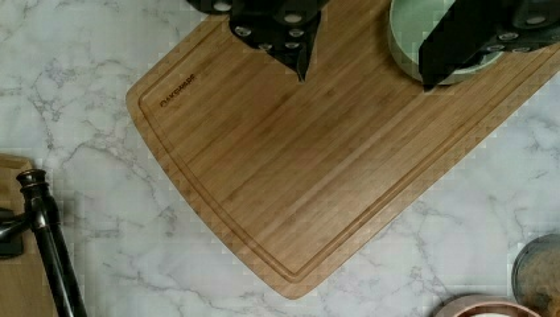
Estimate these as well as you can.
Which is farther away in this picture, the handle at (45, 243) or the point at (366, 95)? Reply in plain English.
=> Farther: the point at (366, 95)
Find the distance between the cutting board at (317, 184) and the point at (464, 202). In inches, please. A rough figure will do. Reply in plain English.
=> About 6 inches apart.
Can you tell how far the cutting board at (317, 184) is from the camera? In inches, please. A rough figure will do. Reply in plain English.
=> I'd estimate 17 inches.
Give the 3D distance separating the point at (464, 287) and the handle at (45, 243). In inches, please. A rough figure will do. Reply in plain English.
=> Looks like 16 inches.
Between the point at (399, 132) and the point at (519, 283), what's the distance? In inches, please. A rough figure will do. Reply in plain English.
=> approx 7 inches
depth from camera for the point at (287, 140)
In inches, please. A rough figure will do. Reply in plain English.
=> 17 inches.
How far is the point at (519, 283) from where the picture was taken? In inches, please. A rough figure will do. Reply in plain English.
=> It's about 16 inches away.
Checking: how far is the point at (421, 280) from my camera right now? In inches, please. A rough figure will do. Reply in plain English.
=> Maybe 16 inches.
